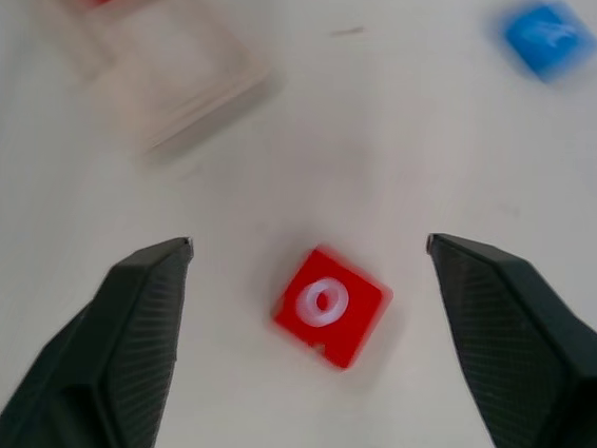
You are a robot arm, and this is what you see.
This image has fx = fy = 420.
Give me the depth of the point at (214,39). 19.9 centimeters
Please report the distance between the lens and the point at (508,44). 20.8 centimeters
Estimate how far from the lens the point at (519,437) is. 7.0 centimeters
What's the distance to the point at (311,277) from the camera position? 15.7 centimeters
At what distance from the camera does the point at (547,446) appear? 6.4 centimeters
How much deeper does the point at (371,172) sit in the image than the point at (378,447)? 3.4 centimeters
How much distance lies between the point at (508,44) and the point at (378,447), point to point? 19.7 centimeters
